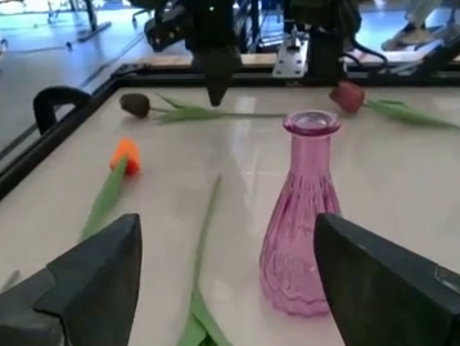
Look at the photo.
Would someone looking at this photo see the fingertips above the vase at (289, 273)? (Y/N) Y.
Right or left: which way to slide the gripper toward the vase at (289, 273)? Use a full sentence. To line up with the vase at (289, 273), the gripper must shift right.
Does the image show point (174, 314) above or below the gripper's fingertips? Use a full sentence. In the image, point (174, 314) is below the gripper's fingertips.
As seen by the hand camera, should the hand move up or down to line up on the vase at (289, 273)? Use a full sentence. For pointing at the vase at (289, 273), the required shift in the wrist image is down.
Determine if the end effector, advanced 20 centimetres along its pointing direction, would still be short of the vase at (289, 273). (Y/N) N
